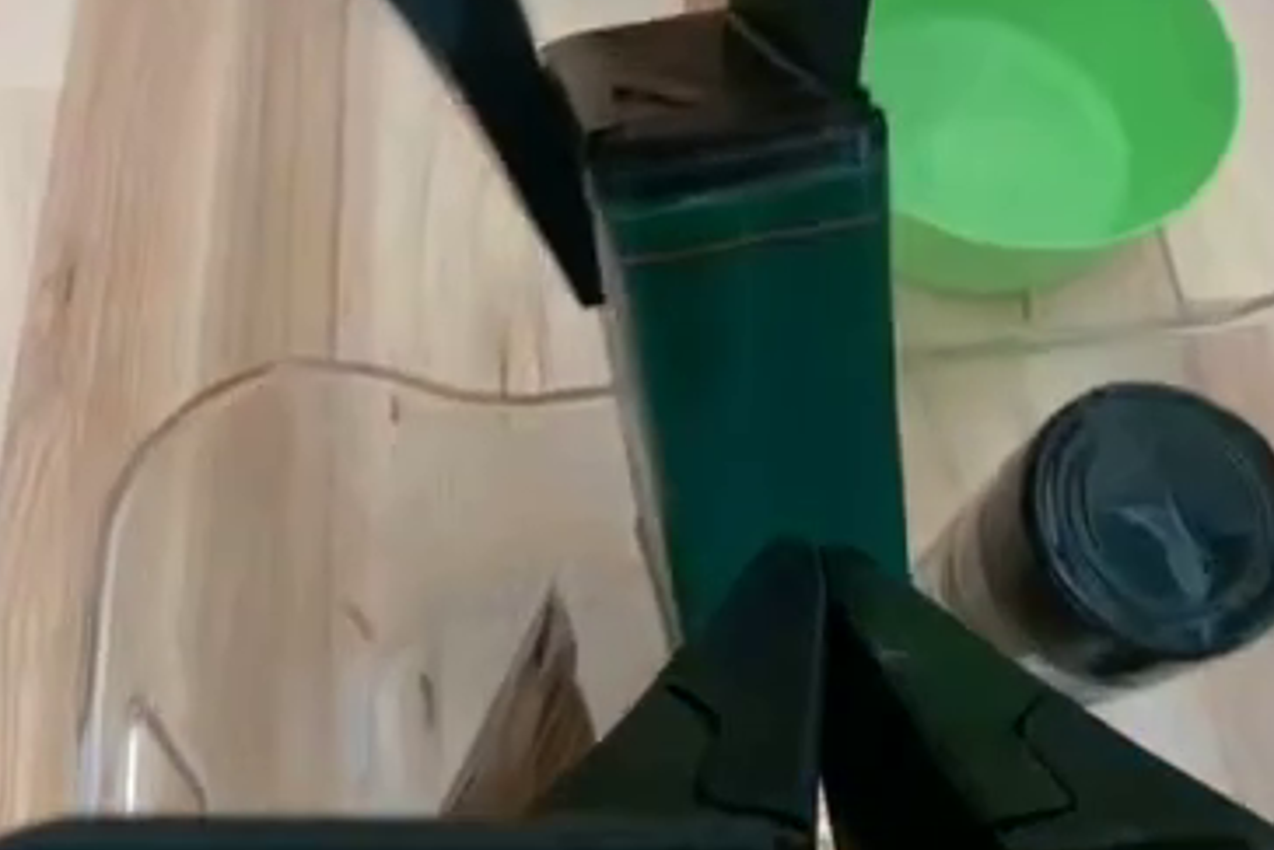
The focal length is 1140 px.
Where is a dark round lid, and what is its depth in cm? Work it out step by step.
Pixel: (1160, 501)
Opposite edges: (1163, 386), (1163, 659)
Apparent size = 659 - 386 = 273 px
Real size ≈ 4.3 cm
Distance = focal length · real size / apparent size = 1140 · 4.3 / 273 = 18.0 cm
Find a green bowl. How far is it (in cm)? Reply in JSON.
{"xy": [1051, 78], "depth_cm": 33.4}
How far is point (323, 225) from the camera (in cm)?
30.3
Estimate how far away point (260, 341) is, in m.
0.289
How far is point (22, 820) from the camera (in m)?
0.242
